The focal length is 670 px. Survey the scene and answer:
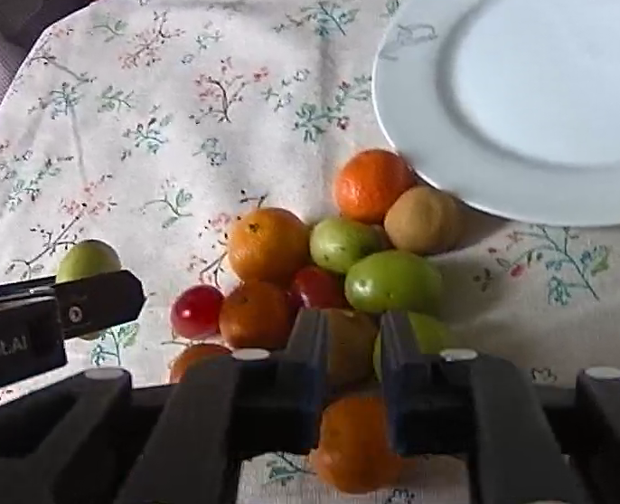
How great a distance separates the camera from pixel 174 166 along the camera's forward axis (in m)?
0.35

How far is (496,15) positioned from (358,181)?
12.8 centimetres

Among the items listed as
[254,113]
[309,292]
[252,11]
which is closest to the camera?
[309,292]

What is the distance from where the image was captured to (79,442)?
2.96 inches

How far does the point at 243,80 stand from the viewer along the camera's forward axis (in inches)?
14.78

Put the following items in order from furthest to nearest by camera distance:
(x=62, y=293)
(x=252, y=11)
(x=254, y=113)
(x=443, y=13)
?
(x=252, y=11) > (x=254, y=113) > (x=443, y=13) > (x=62, y=293)

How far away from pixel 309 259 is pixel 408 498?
0.345 ft

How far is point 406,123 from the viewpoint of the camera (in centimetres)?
29.0

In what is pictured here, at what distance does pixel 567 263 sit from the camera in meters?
0.23

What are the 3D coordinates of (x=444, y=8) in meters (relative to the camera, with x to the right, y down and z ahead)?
(0.070, -0.126, 0.329)

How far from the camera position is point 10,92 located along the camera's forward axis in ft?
1.58

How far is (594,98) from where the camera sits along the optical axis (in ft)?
0.88

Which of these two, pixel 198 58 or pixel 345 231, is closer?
pixel 345 231

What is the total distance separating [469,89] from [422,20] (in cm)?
5.5

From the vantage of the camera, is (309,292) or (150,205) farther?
(150,205)

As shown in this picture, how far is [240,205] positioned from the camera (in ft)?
1.04

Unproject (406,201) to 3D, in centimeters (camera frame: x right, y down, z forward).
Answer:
(3.7, -1.9, 25.5)

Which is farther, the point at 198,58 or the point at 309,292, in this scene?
the point at 198,58

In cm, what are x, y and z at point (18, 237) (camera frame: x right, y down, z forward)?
(-17.4, -0.5, 37.6)

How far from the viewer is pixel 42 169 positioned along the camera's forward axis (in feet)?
1.34

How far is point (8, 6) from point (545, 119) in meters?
0.56

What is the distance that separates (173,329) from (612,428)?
0.779 feet
